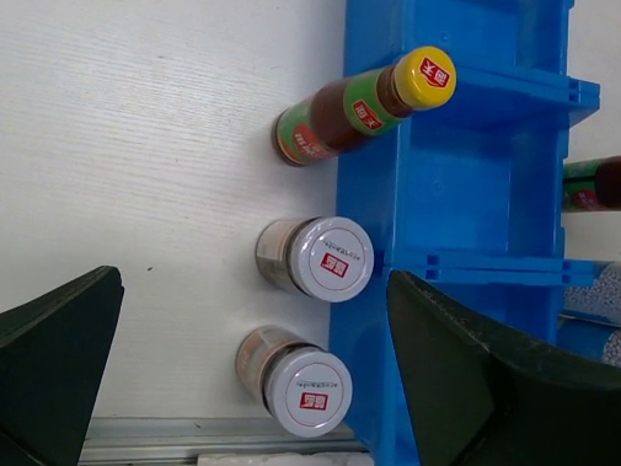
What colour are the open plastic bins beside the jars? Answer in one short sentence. The bins are blue.
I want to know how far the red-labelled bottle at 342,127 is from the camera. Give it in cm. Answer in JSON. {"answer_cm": 32}
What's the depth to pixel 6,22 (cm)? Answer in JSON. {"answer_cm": 34}
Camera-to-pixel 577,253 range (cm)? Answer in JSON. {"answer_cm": 58}
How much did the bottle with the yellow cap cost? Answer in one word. Unknown
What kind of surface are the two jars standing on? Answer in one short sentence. They are on a pale, flat surface like a tabletop.
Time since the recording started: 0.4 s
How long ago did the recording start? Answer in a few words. 0.4 seconds ago
